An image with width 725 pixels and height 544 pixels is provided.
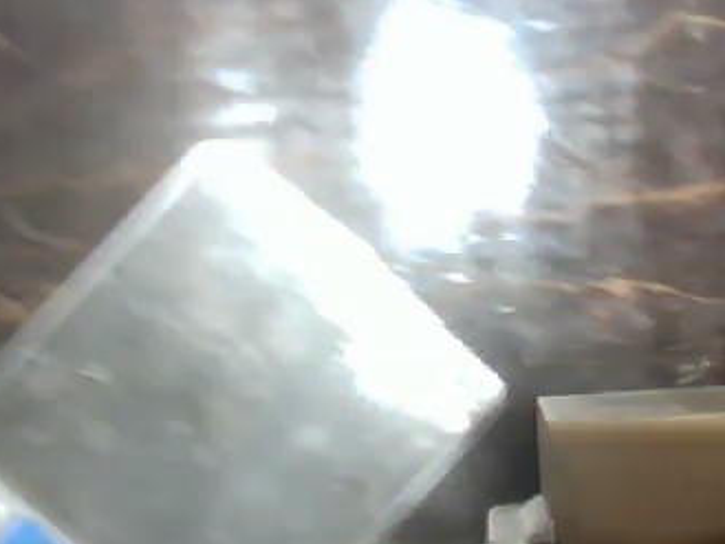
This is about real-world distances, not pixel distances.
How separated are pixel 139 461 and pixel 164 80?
0.096 meters

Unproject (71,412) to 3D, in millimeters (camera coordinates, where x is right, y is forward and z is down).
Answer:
(-70, 256, 35)

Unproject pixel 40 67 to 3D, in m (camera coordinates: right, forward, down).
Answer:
(-0.080, 0.268, -0.052)

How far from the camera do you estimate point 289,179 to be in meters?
0.262

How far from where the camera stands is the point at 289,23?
10.32 inches

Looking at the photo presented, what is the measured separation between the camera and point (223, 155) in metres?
0.264

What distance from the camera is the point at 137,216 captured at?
0.866 ft

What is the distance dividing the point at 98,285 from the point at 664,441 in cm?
14.6

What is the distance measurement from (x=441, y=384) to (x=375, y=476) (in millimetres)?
29

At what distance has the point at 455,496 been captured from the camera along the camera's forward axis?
25.5cm

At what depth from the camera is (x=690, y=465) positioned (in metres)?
0.188

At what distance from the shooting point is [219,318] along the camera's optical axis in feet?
0.842

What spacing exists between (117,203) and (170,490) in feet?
0.241

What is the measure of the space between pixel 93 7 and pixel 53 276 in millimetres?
69

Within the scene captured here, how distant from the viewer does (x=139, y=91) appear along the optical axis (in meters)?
0.266

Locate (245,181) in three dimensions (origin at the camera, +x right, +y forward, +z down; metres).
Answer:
(-0.030, 0.263, -0.023)

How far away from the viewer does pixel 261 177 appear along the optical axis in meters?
0.263

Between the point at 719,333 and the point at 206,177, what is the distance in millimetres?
139
